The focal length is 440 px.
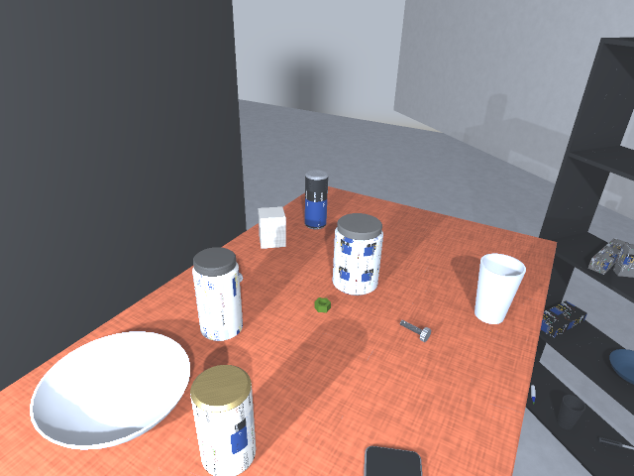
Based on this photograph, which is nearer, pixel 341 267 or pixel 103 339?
pixel 103 339

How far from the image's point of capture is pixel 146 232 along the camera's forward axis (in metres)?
1.156

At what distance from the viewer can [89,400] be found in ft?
1.977

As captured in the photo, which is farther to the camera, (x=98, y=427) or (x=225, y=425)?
(x=98, y=427)

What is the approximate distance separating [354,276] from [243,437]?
378 millimetres

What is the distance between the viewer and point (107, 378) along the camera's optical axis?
25.03 inches

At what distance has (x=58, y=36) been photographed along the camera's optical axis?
83.7cm

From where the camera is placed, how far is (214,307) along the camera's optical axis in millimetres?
674

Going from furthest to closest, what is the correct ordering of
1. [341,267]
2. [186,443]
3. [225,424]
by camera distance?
[341,267] → [186,443] → [225,424]

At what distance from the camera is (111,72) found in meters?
0.951

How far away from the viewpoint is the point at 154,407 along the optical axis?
0.595 m

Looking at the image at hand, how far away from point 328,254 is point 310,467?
1.614 ft

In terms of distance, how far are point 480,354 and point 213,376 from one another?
43.5 cm

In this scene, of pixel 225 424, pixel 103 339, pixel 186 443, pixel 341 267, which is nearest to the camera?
pixel 225 424

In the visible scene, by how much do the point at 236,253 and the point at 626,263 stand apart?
1.125 m

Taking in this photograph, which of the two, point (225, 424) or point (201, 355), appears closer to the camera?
point (225, 424)

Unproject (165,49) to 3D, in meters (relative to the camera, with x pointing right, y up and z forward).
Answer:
(-0.364, 0.454, 1.057)

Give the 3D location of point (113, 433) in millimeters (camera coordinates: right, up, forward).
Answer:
(-259, -248, 558)

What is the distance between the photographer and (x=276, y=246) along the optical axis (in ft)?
3.201

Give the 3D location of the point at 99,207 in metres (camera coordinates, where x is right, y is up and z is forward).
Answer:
(-0.502, 0.070, 1.014)

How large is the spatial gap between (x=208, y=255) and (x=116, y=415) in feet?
0.815

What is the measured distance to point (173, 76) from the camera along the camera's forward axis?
110.0 centimetres

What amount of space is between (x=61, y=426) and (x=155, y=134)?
741 mm
